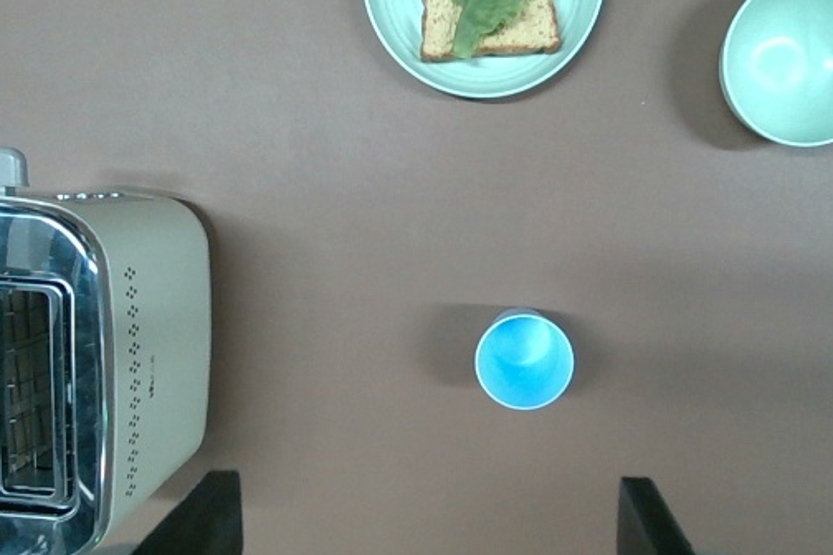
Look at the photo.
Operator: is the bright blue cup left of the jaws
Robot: No.
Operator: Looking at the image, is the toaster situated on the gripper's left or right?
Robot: Left.
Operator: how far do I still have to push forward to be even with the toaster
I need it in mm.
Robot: 249mm.
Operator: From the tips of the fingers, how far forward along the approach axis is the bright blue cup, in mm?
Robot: 413mm.
